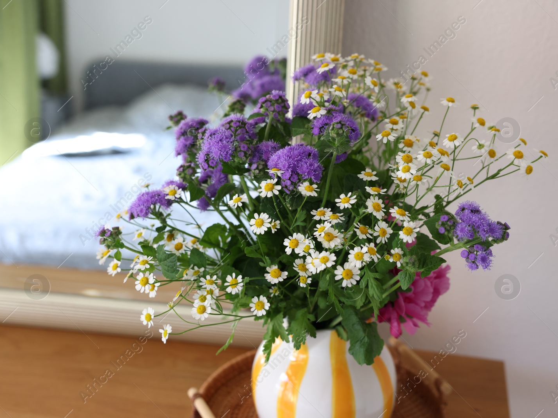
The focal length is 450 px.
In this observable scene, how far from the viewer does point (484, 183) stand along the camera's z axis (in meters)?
0.89

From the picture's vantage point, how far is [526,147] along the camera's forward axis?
2.75 feet

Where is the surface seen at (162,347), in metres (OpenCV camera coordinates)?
(-0.23, 0.27, 0.87)

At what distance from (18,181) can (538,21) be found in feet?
3.33

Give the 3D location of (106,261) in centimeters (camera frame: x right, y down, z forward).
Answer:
(-35, 11, 91)

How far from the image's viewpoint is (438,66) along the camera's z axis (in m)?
0.83

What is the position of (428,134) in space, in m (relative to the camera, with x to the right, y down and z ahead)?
(0.29, -0.14, 0.87)

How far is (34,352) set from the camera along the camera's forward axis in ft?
2.80

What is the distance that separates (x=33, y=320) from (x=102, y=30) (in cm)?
60

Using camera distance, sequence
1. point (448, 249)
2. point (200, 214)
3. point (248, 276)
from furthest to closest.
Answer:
point (200, 214)
point (248, 276)
point (448, 249)

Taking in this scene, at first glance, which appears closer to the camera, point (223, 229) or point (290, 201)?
point (290, 201)

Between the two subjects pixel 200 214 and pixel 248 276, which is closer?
pixel 248 276

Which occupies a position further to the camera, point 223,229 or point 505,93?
point 505,93

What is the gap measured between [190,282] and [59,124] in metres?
0.54

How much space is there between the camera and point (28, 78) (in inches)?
34.4

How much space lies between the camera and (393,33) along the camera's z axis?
830 mm

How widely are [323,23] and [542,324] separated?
2.42ft

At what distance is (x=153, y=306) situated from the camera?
87 centimetres

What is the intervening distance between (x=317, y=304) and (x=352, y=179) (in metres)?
0.18

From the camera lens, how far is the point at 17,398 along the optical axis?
0.74 meters

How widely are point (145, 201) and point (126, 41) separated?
48 cm

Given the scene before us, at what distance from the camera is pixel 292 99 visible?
77cm

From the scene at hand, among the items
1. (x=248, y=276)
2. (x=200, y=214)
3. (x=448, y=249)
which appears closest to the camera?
(x=448, y=249)
